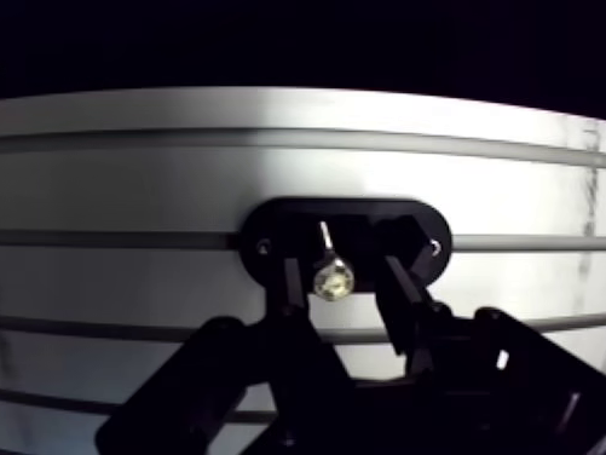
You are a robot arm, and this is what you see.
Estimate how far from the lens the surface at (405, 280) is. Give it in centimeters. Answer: 16.0 cm.
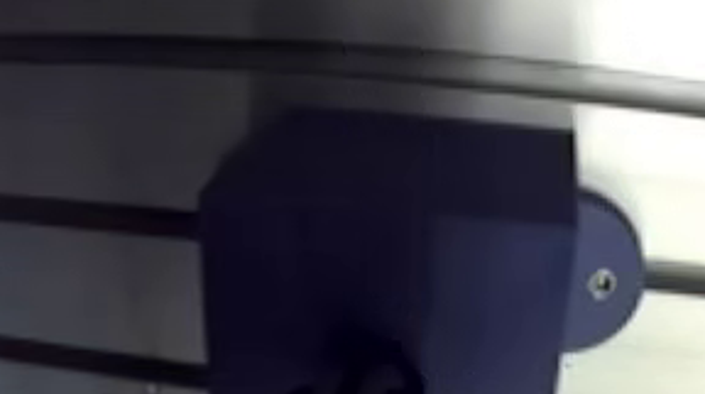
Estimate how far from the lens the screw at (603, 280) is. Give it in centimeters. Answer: 23.7 cm.
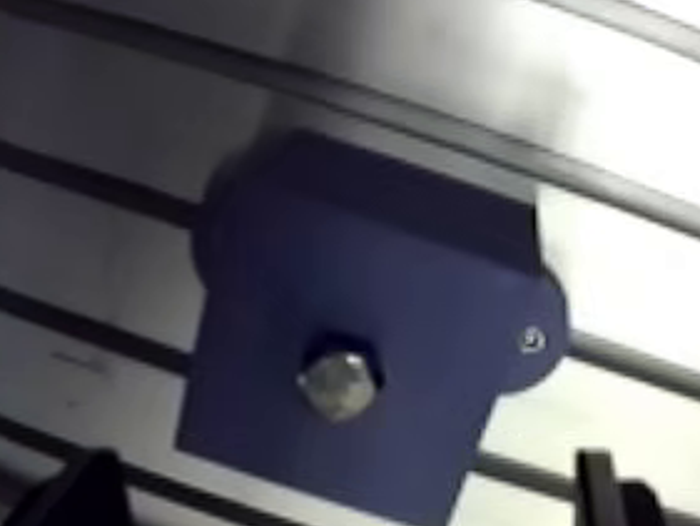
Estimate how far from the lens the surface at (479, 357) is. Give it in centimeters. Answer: 22.1 cm.
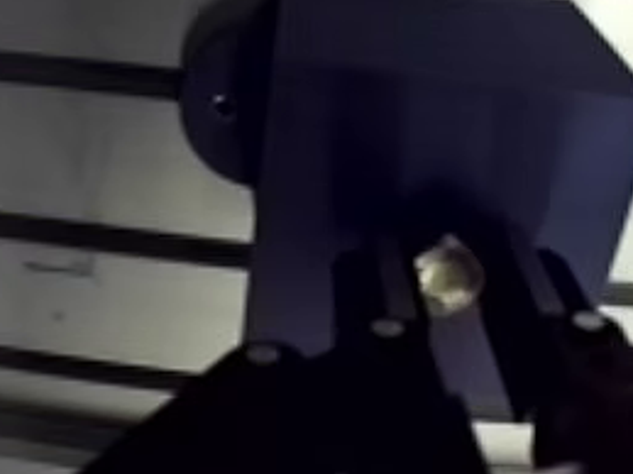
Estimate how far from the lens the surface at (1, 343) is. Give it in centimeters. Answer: 28.5 cm.
